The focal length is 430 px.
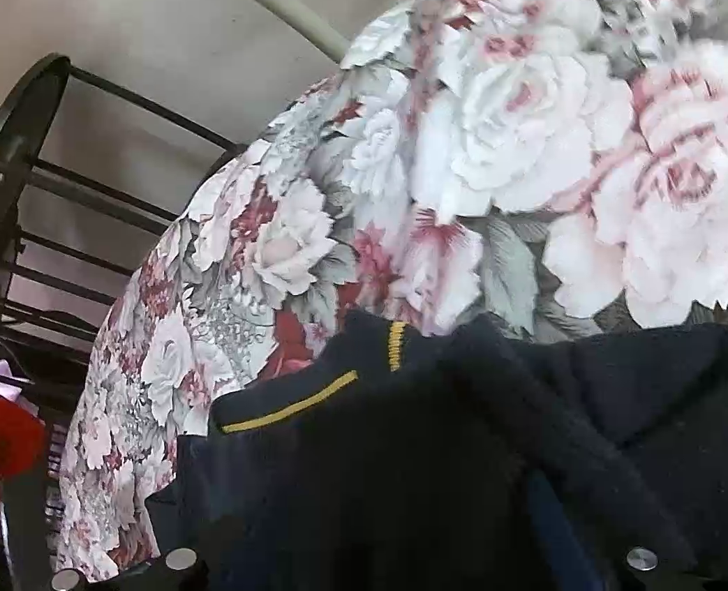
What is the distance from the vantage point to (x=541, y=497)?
8.7cm

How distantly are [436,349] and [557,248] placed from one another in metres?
0.052

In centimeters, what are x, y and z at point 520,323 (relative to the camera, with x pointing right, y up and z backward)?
(5.0, -0.8, -13.1)

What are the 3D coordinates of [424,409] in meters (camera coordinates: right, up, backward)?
(0.018, -0.034, -0.124)

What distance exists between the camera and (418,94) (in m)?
0.175

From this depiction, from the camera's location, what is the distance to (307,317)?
22.1cm

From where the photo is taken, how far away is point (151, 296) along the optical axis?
380mm

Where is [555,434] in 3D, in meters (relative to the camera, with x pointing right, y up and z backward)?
(0.048, -0.034, -0.095)

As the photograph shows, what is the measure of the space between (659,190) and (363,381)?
0.401 feet

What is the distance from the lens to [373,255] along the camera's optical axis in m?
0.193

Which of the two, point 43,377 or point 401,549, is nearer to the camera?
point 401,549

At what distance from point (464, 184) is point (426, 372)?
0.077 meters

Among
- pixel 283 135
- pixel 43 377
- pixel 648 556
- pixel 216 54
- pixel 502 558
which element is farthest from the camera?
pixel 43 377

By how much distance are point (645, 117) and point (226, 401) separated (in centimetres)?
24.0

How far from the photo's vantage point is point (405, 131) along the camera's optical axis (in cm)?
18.6

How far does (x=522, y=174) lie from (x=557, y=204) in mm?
20

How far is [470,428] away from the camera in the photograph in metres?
0.113

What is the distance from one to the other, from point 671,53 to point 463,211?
10.5cm

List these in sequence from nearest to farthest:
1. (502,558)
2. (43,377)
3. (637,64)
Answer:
1. (502,558)
2. (637,64)
3. (43,377)

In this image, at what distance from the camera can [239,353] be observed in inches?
10.27

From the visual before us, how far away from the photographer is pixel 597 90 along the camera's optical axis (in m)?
0.129

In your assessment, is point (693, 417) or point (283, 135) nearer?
point (693, 417)

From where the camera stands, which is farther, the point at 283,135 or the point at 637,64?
the point at 283,135
